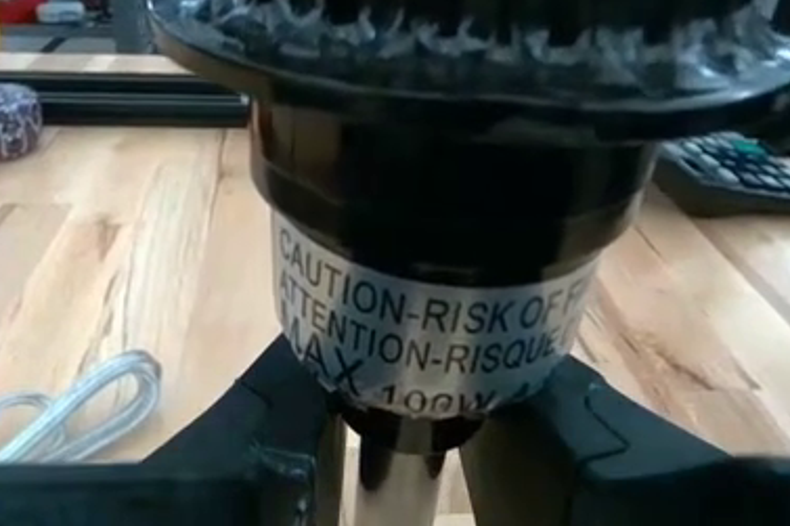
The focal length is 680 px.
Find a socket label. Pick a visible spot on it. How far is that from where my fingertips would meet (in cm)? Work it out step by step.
Where the fingertips would meet: at (409, 327), depth ≈ 11.0 cm
Socket label: at (432, 351), depth ≈ 6.5 cm
Ahead = object depth - fingertip depth = 6.5 - 11.0 = -4.5 cm
Right of the fingertips ≈ -0.2 cm
Down from the fingertips ≈ -0.5 cm
Distance = sqrt(ahead^2 + right^2 + down^2) = sqrt((-4.5)^2 + (-0.2)^2 + (-0.5)^2) = 4.5 cm
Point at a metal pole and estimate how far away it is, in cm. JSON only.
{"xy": [399, 476], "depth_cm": 8.1}
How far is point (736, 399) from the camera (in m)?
0.287
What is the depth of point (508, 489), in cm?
7.5
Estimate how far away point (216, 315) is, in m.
0.321
